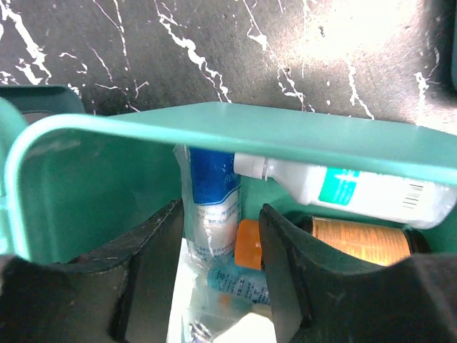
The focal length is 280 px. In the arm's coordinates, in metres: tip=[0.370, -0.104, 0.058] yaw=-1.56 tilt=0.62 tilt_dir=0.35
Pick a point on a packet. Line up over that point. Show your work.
Packet: pixel (211, 193)
Spot straight below the gripper: (222, 204)
Gap right in the picture ≈ -0.006 m
Gap up in the picture ≈ 0.007 m
Picture right, in the arm's axes = (cos(yaw), sin(yaw)) = (cos(-1.56), sin(-1.56)) = (0.011, -1.000)
Picture up, in the arm's axes = (-sin(yaw), cos(yaw)) = (1.000, 0.011)
Move = gap right · picture right + gap up · picture up = -0.006 · (0.011, -1.000) + 0.007 · (1.000, 0.011) = (0.007, 0.006) m
New position = tip + move = (0.370, -0.104) + (0.007, 0.006) = (0.377, -0.098) m
Distance to move = √(0.007² + 0.006²) = 0.009 m
Lined up before the move (within 0.02 m)? 0.009 < 0.02, so yes
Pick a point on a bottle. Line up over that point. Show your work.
Bottle: pixel (343, 189)
Spot straight below the gripper: (222, 204)
Gap right in the picture ≈ 0.059 m
Gap up in the picture ≈ 0.017 m
Picture right, in the arm's axes = (cos(yaw), sin(yaw)) = (cos(-1.56), sin(-1.56)) = (0.011, -1.000)
Picture up, in the arm's axes = (-sin(yaw), cos(yaw)) = (1.000, 0.011)
Move = gap right · picture right + gap up · picture up = 0.059 · (0.011, -1.000) + 0.017 · (1.000, 0.011) = (0.018, -0.059) m
New position = tip + move = (0.370, -0.104) + (0.018, -0.059) = (0.388, -0.163) m
Distance to move = √(0.018² + (-0.059)²) = 0.062 m
Lined up before the move (within 0.02 m)? 0.062 ≥ 0.02, so no
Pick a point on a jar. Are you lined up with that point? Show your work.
Jar: pixel (360, 239)
Spot straight below the gripper: (222, 204)
Gap right in the picture ≈ 0.073 m
Gap up in the picture ≈ -0.013 m
Picture right, in the arm's axes = (cos(yaw), sin(yaw)) = (cos(-1.56), sin(-1.56)) = (0.011, -1.000)
Picture up, in the arm's axes = (-sin(yaw), cos(yaw)) = (1.000, 0.011)
Move = gap right · picture right + gap up · picture up = 0.073 · (0.011, -1.000) + (-0.013) · (1.000, 0.011) = (-0.012, -0.073) m
New position = tip + move = (0.370, -0.104) + (-0.012, -0.073) = (0.358, -0.177) m
Distance to move = √((-0.012)² + (-0.073)²) = 0.074 m
Lined up (within 0.02 m)? 0.074 ≥ 0.02, so no
